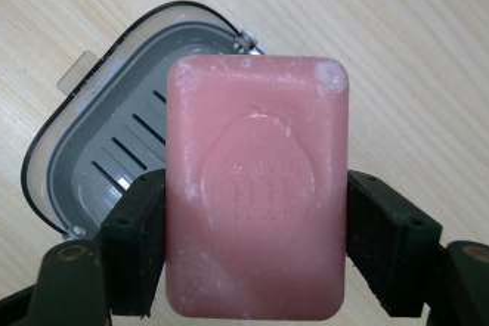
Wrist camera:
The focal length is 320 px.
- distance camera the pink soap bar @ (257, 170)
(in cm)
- 8.6 cm
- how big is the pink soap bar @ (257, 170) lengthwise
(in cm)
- 7.3 cm
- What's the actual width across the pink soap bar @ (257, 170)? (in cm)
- 5.0 cm
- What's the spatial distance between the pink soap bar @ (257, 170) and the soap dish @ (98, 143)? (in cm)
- 11.4 cm
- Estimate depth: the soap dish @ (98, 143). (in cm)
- 17.0 cm
